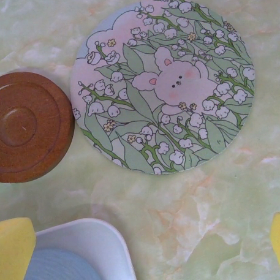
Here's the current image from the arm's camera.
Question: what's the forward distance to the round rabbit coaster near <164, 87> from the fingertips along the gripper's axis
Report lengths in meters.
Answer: about 0.159m

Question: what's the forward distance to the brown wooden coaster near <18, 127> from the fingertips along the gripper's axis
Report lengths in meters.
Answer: about 0.142m

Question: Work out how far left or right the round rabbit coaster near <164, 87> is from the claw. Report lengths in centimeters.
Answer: right by 1.4cm

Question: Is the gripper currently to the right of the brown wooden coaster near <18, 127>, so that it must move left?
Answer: yep

